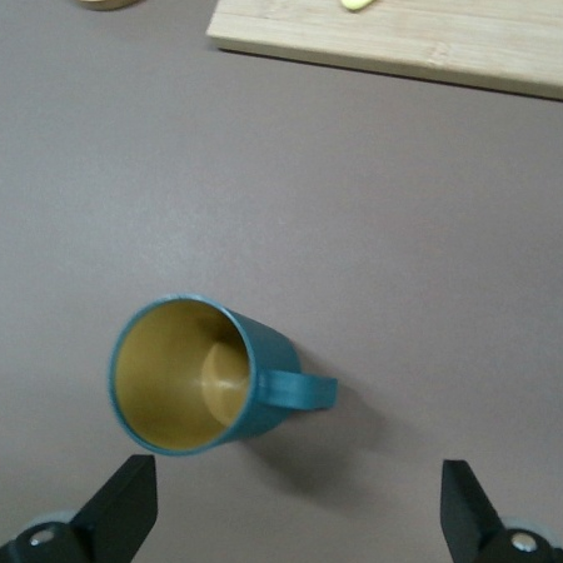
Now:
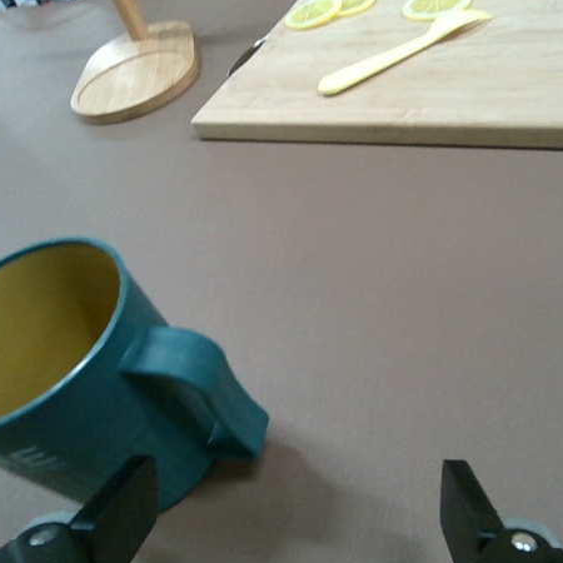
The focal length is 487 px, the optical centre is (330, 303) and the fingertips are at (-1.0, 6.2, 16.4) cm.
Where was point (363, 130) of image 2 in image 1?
[390, 65]
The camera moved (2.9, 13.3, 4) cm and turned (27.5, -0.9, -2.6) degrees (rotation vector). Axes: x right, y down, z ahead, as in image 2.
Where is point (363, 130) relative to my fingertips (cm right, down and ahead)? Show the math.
In image 1: (390, 65)
Lens distortion: small
Without the rotation = (390, 65) rotated by (-27.5, 0.9, 2.6) degrees = (396, 318)
Shift in y = 318 − 130 = 188 px
Pixels from centre = 318 − 303 = 15 px
Depth = (focal length × move down − pixels from centre × move ahead) ÷ shift = (487 × 13.3 − 15 × 4) ÷ 188 = (6477.1 − 60) ÷ 188 = 6417.1 ÷ 188 = 34.1 cm
Right of the camera = (x − centre x) × depth ÷ focal length = (363 − 330) × 34.1 ÷ 487 = 2.3 cm
Down from the camera = (y − centre y) × depth ÷ focal length = (130 − 303) × 34.1 ÷ 487 = -12.1 cm
Offset = (right, down, depth) − fingertips = (2.3, -12.1, 34.1) − (-1.0, 6.2, 16.4) = (3.3, -18.3, 17.7) cm
Is that point where the fingertips would close? no
